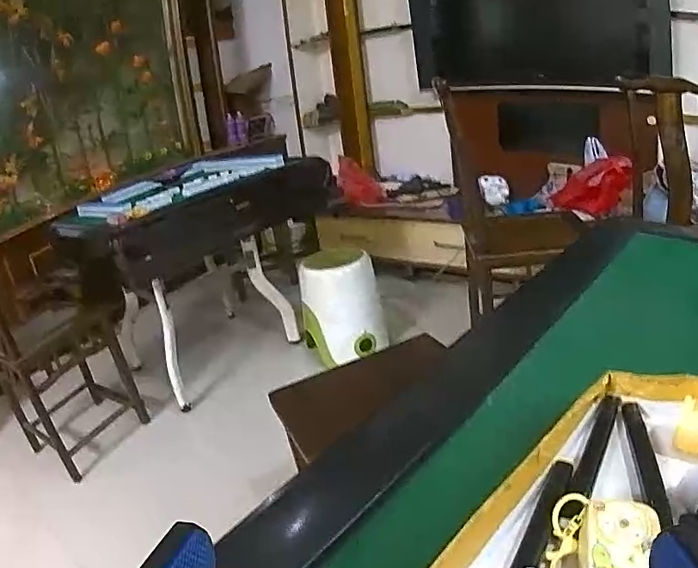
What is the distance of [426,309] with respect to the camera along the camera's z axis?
2.311 m

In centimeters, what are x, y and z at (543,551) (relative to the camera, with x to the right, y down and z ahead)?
(10.2, 14.1, 24.0)

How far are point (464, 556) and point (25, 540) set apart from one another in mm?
1665

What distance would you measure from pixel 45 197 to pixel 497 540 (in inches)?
116.05

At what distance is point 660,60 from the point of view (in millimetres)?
1807

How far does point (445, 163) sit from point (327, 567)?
274.9cm

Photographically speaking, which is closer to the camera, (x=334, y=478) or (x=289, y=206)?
(x=334, y=478)

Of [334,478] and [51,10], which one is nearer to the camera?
[334,478]

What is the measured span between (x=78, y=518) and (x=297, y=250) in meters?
2.010

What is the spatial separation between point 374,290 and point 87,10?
2.385 m

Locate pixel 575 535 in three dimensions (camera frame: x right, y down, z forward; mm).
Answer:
(123, 137, 248)

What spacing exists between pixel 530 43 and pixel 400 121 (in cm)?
94.8

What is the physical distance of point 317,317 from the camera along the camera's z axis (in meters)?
1.959

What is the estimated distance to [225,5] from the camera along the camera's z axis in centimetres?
327.5

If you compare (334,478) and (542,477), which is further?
(334,478)

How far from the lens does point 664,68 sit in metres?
1.808

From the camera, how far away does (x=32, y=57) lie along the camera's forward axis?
2.304 meters

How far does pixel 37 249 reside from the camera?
96.74 inches

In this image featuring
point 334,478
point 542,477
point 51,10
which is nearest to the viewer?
point 542,477

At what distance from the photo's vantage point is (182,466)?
1.551 m

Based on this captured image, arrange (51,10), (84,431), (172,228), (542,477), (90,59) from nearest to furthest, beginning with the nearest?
(542,477) → (172,228) → (84,431) → (51,10) → (90,59)

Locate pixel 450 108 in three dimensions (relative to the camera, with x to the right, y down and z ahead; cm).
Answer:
(26.8, -49.8, 140.9)

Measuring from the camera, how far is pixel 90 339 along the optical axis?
1756mm
